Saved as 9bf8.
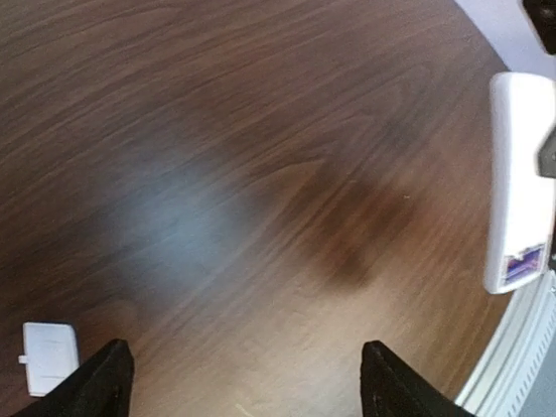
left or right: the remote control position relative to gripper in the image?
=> Right
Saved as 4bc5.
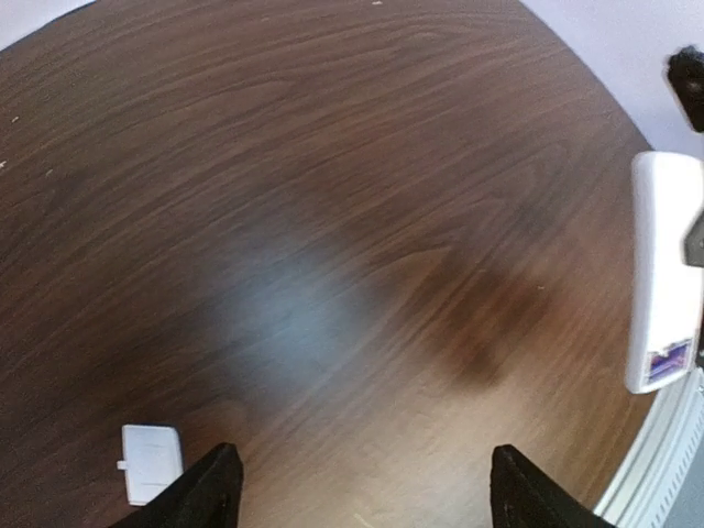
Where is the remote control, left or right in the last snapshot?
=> Right
